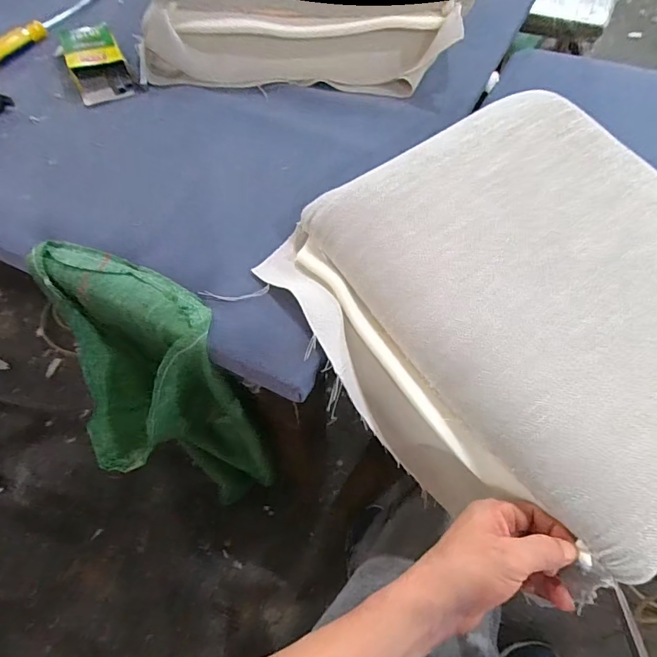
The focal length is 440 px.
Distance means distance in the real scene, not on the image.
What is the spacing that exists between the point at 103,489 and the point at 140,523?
14.8 centimetres

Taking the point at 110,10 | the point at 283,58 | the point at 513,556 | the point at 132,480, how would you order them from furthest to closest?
1. the point at 132,480
2. the point at 110,10
3. the point at 283,58
4. the point at 513,556

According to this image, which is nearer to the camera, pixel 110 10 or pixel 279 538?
pixel 110 10

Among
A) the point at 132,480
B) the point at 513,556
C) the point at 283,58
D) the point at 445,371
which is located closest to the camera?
the point at 513,556

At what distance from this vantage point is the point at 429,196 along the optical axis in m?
0.456

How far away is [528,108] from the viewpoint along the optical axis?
1.752 ft

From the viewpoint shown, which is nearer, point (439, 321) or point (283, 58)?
point (439, 321)

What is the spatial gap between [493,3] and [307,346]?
705mm

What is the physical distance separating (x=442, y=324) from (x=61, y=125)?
58.6cm

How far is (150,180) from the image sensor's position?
1.776 feet

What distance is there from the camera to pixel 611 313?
1.350ft

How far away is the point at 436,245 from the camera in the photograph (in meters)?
0.440

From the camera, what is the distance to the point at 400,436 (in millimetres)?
448

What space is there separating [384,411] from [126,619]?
0.940 meters

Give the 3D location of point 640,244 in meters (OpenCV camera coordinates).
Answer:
(0.311, -0.082, 0.454)

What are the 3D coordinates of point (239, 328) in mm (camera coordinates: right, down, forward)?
(-91, 1, 443)

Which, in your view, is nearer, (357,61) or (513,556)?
(513,556)

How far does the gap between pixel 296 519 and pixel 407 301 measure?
825mm

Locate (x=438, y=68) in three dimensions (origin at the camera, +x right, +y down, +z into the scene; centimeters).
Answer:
(15.9, -37.5, 67.0)

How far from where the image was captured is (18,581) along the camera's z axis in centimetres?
99.8

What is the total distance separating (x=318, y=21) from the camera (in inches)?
26.16

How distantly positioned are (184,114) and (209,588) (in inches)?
38.87

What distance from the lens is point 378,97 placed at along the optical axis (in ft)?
2.048
